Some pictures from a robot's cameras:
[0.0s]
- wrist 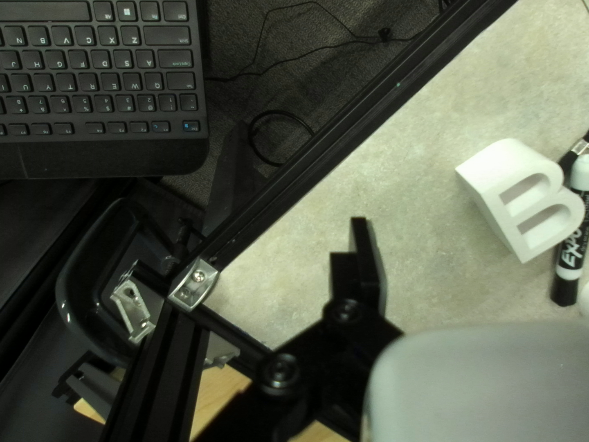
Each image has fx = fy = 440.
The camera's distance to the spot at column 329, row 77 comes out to 1193 mm.
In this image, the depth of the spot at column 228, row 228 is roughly 304 mm.
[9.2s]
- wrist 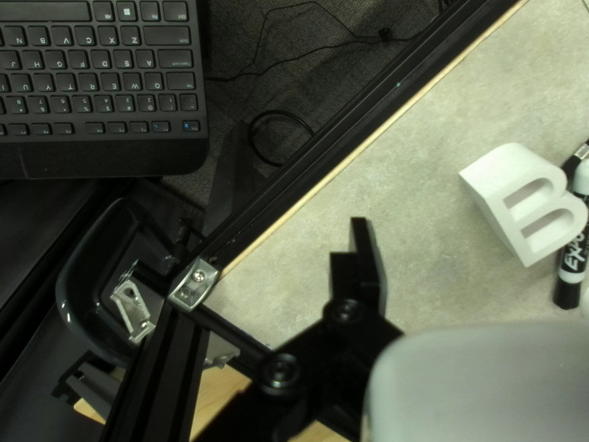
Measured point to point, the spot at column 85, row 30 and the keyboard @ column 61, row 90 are 64 mm apart.
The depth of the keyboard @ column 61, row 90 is 444 mm.
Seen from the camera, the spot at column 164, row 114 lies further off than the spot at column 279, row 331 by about 130 mm.
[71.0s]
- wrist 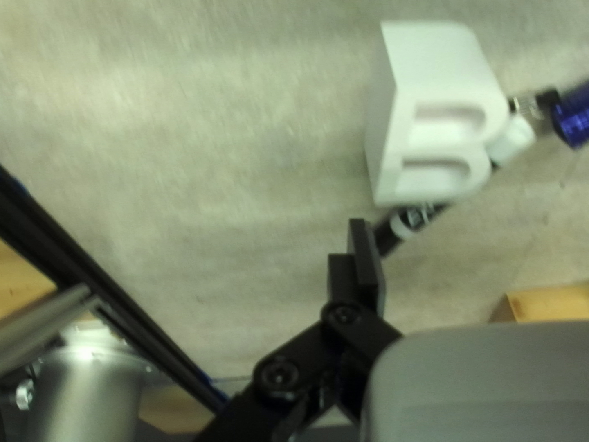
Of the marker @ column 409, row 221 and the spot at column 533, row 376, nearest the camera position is the spot at column 533, row 376.
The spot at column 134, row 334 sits 378 mm from the camera.
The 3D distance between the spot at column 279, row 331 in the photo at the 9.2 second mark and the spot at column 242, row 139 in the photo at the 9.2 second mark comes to 932 mm.
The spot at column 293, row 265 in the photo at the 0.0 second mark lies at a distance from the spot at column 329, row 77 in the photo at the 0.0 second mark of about 982 mm.
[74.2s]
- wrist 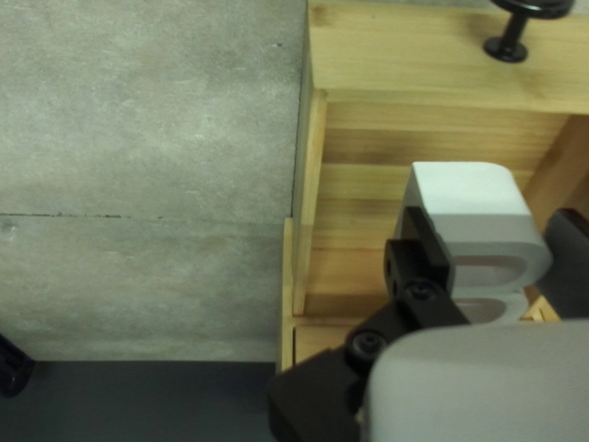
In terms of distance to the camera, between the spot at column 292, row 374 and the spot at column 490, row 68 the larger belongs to the spot at column 490, row 68.
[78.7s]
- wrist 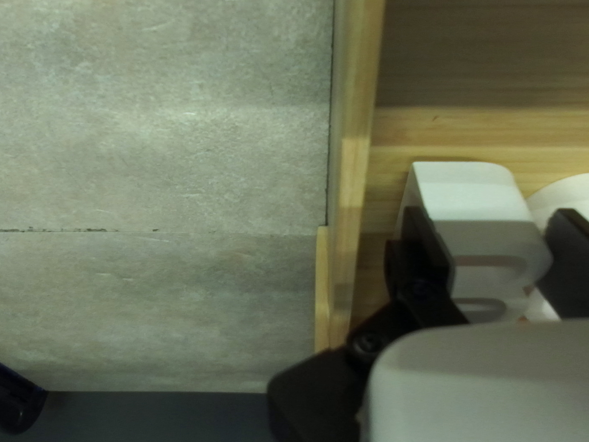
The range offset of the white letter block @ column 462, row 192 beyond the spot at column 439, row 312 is 55 mm.
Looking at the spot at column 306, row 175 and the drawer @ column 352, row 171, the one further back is the spot at column 306, row 175.
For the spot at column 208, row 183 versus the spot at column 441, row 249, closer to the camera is the spot at column 441, row 249.
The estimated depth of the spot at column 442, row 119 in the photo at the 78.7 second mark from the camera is 166 mm.
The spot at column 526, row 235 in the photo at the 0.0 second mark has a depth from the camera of 268 mm.
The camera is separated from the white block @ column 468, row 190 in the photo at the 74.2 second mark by 158 mm.
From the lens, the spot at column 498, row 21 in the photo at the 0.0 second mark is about 242 mm away.
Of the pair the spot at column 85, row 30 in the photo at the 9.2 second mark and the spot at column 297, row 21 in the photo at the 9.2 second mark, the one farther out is the spot at column 297, row 21 in the photo at the 9.2 second mark.
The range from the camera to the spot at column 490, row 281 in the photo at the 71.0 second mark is 350 mm.
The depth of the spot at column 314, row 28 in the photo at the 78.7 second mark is 149 mm.
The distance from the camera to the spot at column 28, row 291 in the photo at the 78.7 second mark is 310 mm.
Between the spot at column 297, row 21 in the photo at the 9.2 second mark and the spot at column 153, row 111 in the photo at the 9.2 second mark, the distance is 785 mm.
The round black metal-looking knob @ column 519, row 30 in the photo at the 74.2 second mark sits 162 mm from the camera.
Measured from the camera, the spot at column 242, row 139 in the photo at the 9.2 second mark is 1208 mm away.
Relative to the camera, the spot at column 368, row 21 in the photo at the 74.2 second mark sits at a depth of 180 mm.
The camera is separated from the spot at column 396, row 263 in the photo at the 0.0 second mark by 316 mm.
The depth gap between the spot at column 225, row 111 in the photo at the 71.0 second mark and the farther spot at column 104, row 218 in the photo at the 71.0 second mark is 62 mm.
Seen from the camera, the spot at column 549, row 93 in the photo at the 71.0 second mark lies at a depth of 199 mm.
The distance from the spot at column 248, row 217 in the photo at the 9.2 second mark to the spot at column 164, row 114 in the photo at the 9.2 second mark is 228 mm.
